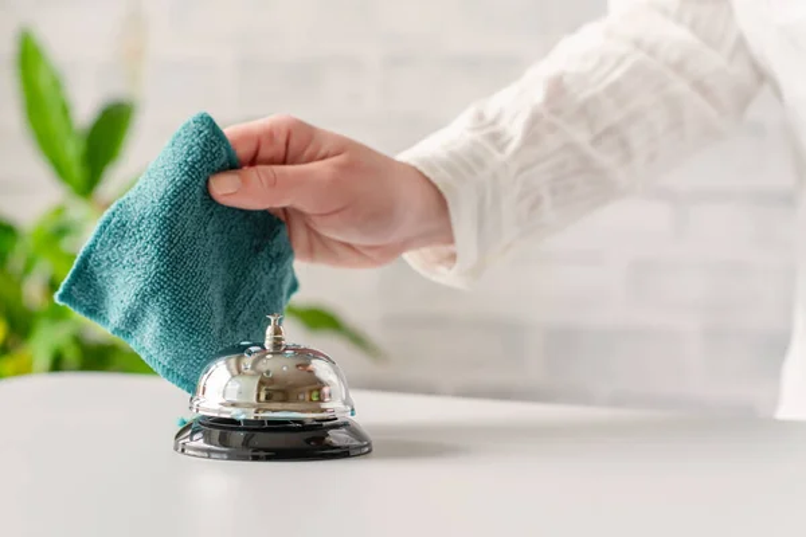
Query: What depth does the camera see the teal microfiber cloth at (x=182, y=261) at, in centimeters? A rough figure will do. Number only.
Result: 80
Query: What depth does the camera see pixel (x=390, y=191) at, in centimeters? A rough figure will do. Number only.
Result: 91
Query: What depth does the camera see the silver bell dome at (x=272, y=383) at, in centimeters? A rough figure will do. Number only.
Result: 72
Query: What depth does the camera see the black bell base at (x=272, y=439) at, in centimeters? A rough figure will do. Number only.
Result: 71
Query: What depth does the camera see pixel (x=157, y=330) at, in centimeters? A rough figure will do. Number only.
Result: 80
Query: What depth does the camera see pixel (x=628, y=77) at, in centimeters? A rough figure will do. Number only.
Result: 102
